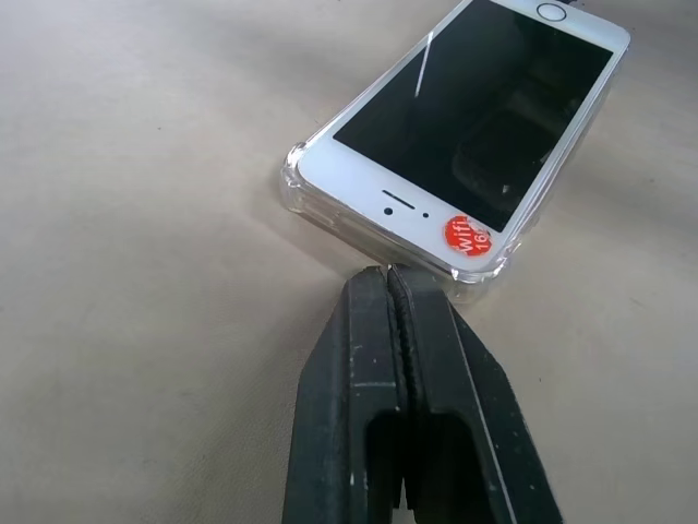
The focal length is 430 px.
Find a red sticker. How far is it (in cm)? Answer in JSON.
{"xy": [471, 240], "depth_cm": 10.3}
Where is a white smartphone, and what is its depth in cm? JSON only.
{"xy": [447, 153], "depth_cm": 11.9}
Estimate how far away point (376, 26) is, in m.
0.156
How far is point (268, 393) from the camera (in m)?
0.088
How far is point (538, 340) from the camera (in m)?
0.102
